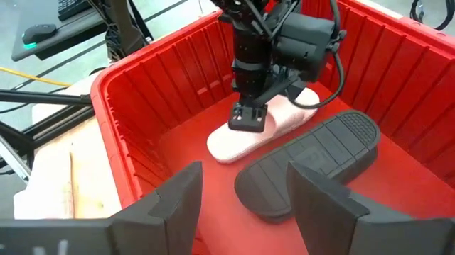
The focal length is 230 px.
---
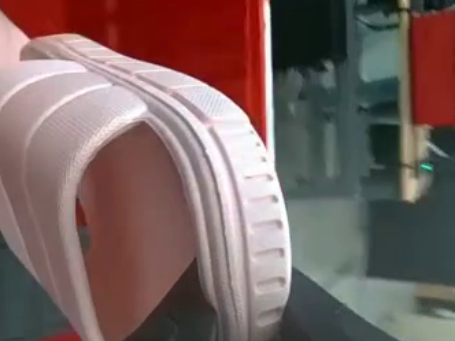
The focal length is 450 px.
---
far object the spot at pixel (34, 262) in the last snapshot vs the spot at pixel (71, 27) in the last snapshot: spot at pixel (71, 27) in the last snapshot
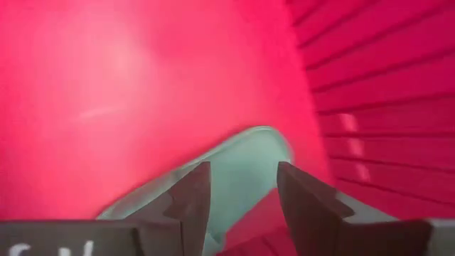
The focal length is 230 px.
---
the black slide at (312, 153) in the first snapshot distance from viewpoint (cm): 35.0
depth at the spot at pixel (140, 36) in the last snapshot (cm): 27.7
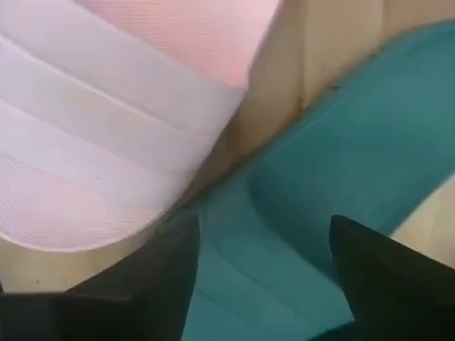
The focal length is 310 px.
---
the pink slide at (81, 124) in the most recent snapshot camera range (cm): 11.2
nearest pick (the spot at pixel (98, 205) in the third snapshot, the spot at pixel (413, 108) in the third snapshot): spot at pixel (413, 108) in the third snapshot
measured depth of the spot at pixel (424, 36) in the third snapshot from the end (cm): 252.3
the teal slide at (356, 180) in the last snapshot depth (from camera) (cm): 17.4
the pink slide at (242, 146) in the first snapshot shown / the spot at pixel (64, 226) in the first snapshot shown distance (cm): 42.8
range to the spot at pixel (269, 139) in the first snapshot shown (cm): 46.4
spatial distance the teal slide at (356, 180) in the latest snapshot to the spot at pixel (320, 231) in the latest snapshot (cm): 3.7
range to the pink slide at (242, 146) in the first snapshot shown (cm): 45.8
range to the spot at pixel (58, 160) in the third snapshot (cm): 25.0
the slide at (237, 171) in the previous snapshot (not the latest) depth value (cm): 28.3
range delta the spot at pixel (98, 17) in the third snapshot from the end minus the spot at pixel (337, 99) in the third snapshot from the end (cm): -318.0
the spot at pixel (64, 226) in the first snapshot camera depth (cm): 3.4
